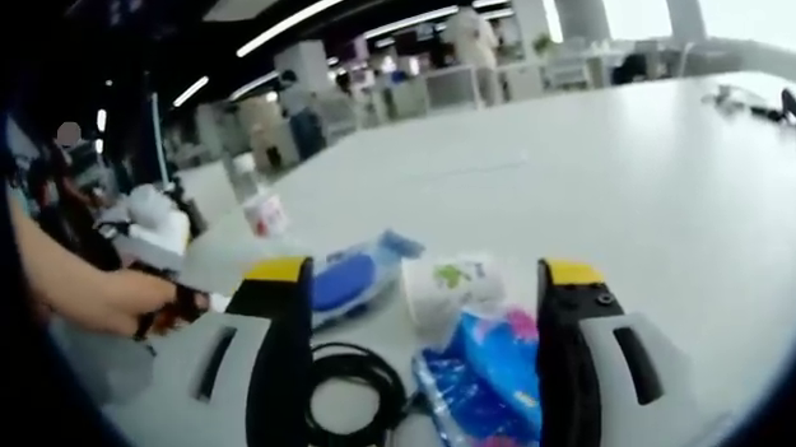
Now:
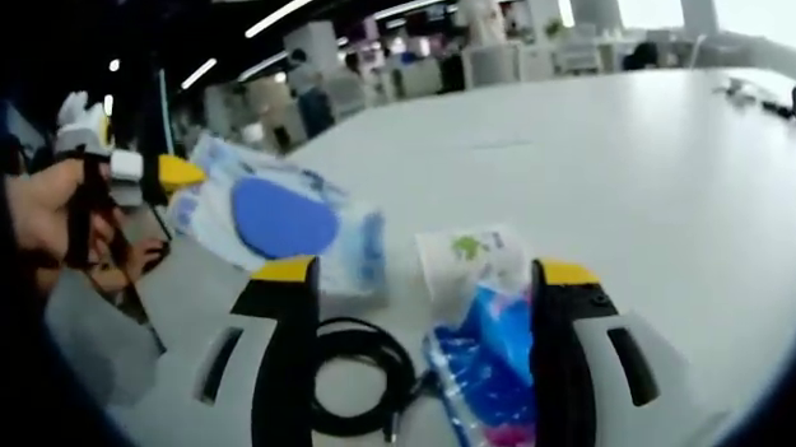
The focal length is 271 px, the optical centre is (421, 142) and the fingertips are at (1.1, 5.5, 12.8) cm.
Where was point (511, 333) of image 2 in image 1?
[494, 353]
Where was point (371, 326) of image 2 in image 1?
[362, 350]
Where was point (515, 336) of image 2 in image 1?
[497, 356]
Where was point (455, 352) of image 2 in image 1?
[442, 372]
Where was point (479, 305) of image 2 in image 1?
[463, 329]
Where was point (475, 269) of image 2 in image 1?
[457, 297]
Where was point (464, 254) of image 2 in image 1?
[445, 282]
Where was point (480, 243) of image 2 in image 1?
[462, 273]
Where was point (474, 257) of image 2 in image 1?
[455, 286]
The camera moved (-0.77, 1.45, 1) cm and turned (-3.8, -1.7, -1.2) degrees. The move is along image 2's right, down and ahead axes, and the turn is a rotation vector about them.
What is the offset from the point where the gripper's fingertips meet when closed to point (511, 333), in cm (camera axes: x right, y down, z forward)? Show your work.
In image 1: (494, 353)
Lens distortion: too large to triangulate
Depth by eye ~ 13.9 cm
Right of the camera ~ 5.9 cm
Down from the camera ~ 12.5 cm
Offset = (right, down, depth) - fingertips = (5.9, 12.5, 13.9) - (1.1, 5.5, 12.8) = (4.8, 7.0, 1.1) cm
Would closing now pinch that exact spot? no
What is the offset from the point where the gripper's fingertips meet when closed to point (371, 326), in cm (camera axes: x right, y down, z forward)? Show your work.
In image 1: (362, 350)
Lens distortion: too large to triangulate
Depth by eye ~ 18.0 cm
Right of the camera ~ -4.1 cm
Down from the camera ~ 14.9 cm
Offset = (right, down, depth) - fingertips = (-4.1, 14.9, 18.0) - (1.1, 5.5, 12.8) = (-5.2, 9.4, 5.2) cm
Would closing now pinch that exact spot? no
